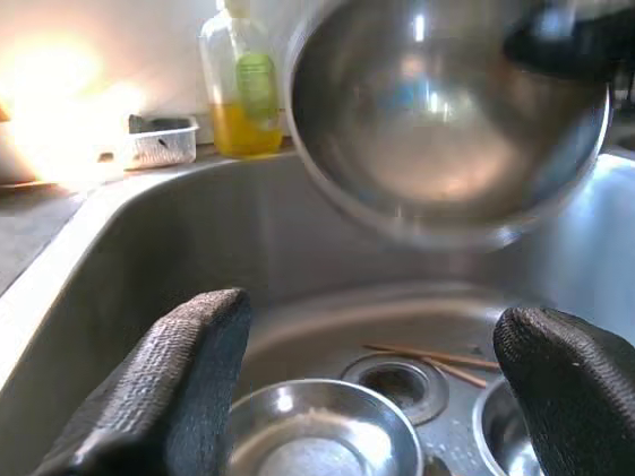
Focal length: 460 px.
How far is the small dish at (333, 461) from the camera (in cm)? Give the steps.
Physical size ~ 14.8 cm
Edge pixels: (228, 461), (422, 461)
Size in the image = 422 - 228 = 194 px
Depth = focal length * physical size / size in the image = 460 * 14.8 / 194 = 35.1 cm
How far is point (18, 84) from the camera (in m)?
0.450
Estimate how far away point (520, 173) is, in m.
0.244
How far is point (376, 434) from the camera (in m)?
0.386
